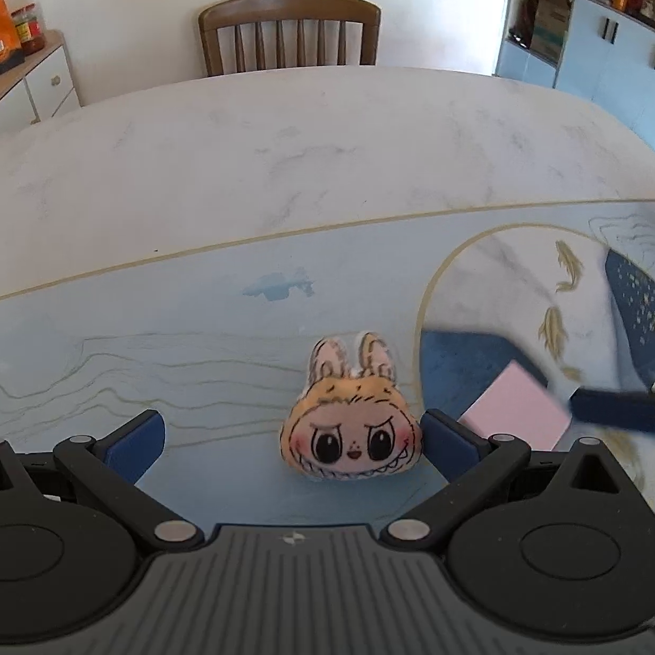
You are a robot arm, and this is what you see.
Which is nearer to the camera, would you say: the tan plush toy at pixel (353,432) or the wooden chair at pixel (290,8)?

tan plush toy

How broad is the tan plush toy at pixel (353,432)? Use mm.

40

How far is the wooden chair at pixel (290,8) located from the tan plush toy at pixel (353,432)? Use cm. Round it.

103

